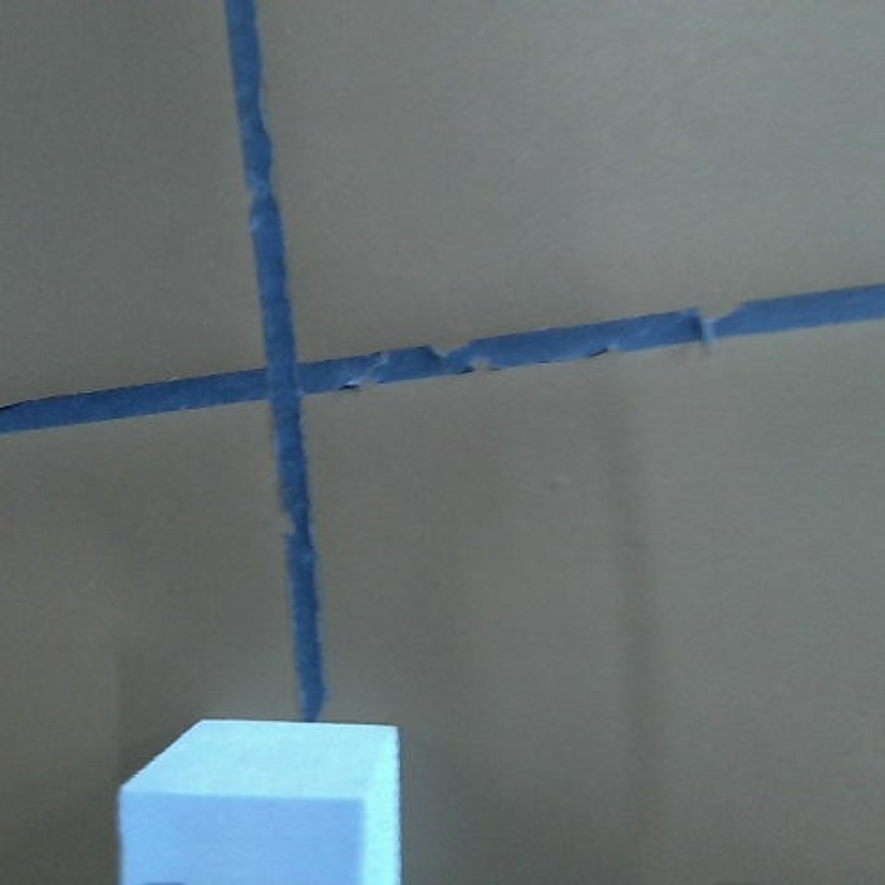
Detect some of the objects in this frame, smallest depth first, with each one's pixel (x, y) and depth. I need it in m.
- light blue cube: [229, 802], 0.202 m
- blue tape: [242, 26], 0.272 m

